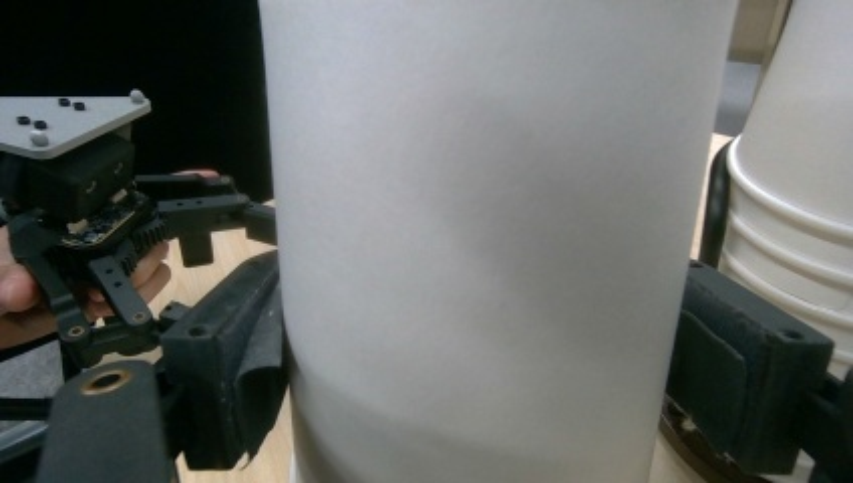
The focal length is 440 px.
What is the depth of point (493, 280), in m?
0.052
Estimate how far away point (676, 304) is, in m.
0.066
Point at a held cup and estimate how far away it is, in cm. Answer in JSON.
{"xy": [491, 232], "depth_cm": 5.0}
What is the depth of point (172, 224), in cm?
24.0
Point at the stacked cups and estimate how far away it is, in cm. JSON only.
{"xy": [793, 202], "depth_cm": 12.8}
